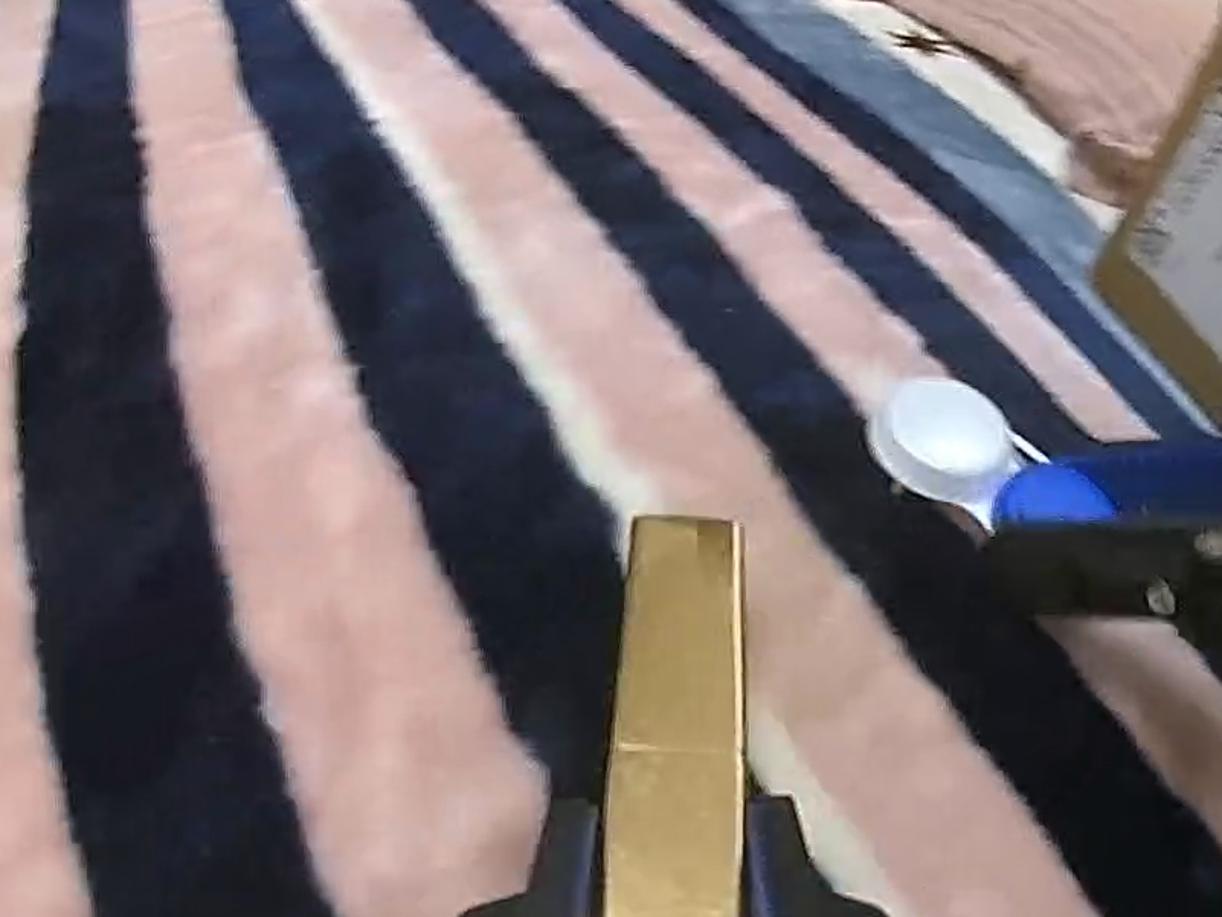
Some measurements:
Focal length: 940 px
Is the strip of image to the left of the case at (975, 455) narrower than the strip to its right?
no
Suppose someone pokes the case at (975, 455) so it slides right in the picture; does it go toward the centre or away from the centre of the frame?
away from the centre
